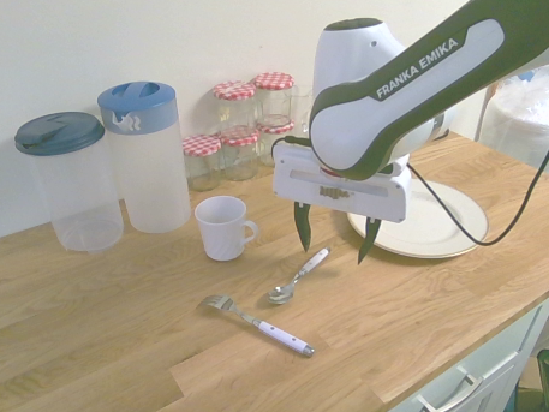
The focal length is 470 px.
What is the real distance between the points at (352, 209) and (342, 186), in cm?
3.7
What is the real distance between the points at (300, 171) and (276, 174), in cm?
3.8
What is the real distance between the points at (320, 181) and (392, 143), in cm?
23.0
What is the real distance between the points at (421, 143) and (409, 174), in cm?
12.9
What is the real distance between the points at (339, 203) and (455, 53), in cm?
32.4
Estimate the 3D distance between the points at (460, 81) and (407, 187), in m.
0.26
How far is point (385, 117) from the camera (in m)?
0.43
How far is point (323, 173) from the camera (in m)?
0.65
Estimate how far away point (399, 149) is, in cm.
47.8
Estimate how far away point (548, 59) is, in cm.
35.8
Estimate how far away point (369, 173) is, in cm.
47.9
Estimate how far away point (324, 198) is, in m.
0.68
